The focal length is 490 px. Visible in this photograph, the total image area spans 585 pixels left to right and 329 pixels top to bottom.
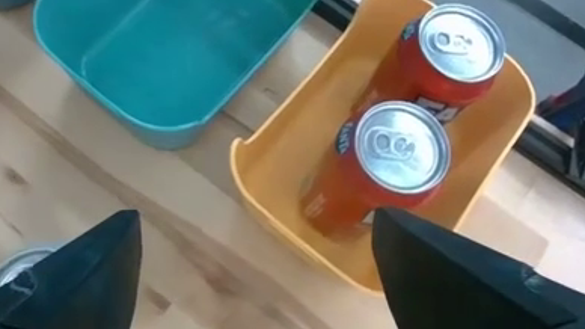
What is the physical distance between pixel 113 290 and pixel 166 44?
35.7 centimetres

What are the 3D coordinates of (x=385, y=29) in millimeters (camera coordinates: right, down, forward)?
(71, -107, 398)

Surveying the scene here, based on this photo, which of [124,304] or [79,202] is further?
[79,202]

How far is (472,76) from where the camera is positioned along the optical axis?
1.017 feet

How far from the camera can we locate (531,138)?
436 millimetres

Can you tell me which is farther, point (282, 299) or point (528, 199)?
point (528, 199)

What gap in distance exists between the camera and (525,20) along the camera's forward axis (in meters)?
1.60

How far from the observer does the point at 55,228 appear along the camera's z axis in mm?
344

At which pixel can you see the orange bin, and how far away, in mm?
(270, 190), 386 mm

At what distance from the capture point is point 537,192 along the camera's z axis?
43.5 centimetres

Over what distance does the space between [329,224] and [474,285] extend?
0.903 ft

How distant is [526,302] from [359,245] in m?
0.32

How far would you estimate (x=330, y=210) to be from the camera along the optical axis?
330 millimetres

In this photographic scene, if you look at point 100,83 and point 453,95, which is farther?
point 100,83

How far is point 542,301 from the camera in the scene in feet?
0.23

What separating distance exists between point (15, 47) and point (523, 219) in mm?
441

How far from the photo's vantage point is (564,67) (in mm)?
1560

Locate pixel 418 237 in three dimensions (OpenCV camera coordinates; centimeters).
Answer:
(2.2, 1.3, 9.2)
